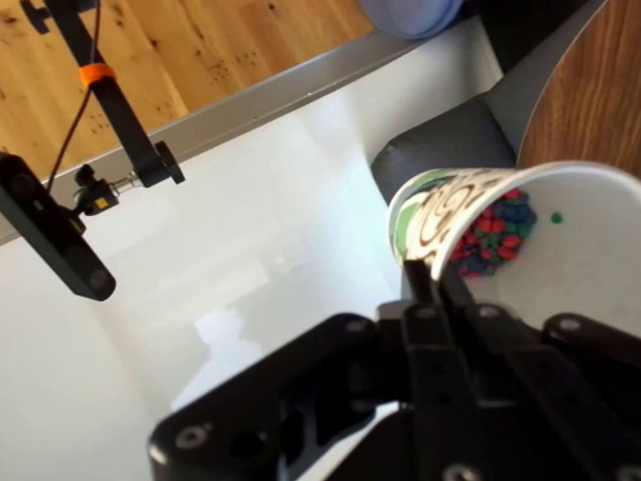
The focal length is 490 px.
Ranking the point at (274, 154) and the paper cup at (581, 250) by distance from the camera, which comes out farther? point at (274, 154)
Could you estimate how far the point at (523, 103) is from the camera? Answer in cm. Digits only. 141.3
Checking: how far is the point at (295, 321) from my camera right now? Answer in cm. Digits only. 168.6
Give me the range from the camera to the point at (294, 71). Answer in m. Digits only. 1.759
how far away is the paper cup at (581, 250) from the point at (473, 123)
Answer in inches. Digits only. 57.6
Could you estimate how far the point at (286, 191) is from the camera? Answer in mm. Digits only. 1708
